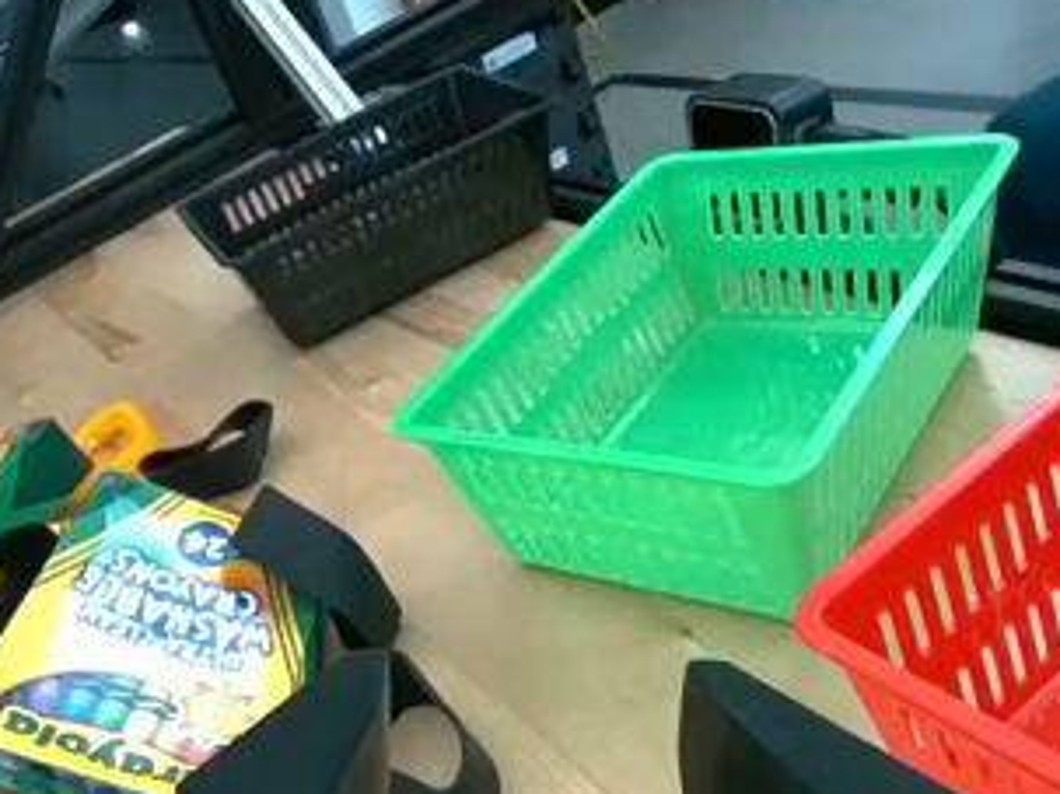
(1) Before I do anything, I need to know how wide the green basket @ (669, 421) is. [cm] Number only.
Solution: 18.4
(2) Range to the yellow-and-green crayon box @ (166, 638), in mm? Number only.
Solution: 301
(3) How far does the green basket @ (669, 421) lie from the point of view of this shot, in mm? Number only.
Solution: 404
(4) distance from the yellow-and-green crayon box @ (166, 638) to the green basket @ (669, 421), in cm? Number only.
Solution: 19.9
